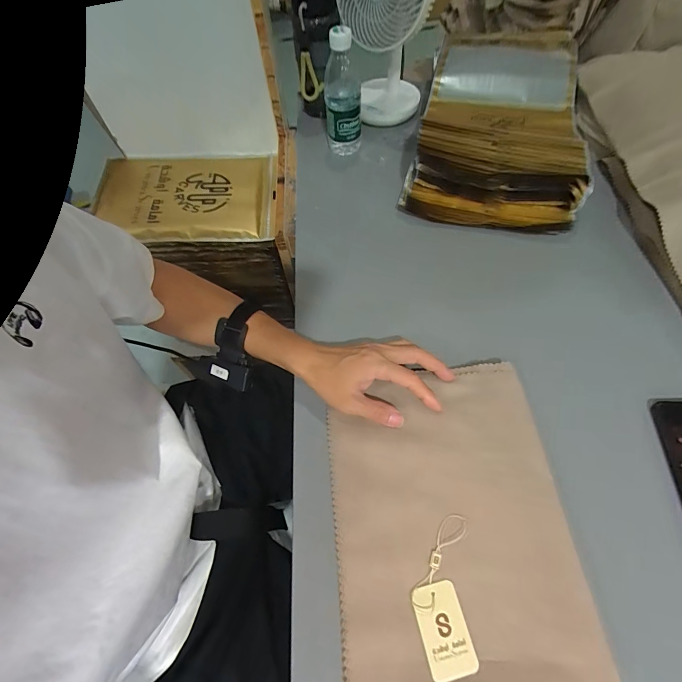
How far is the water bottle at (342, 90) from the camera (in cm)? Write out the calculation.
Edges: (342, 25), (342, 156)
Actual span ≈ 21.5 cm
Span in the image = 156 − 25 = 131 px
Focal length ≈ 360 px
Distance from the camera = focal length × actual span / span in the image = 360 × 21.5 / 131 = 59.1 cm
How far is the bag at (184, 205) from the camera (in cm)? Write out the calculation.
Edges: (93, 204), (274, 201)
Actual span ≈ 35.8 cm
Span in the image = √((274 − 93)² + (204 − 201)²) = 181 px
Distance from the camera = focal length × actual span / span in the image = 360 × 35.8 / 181 = 71.2 cm
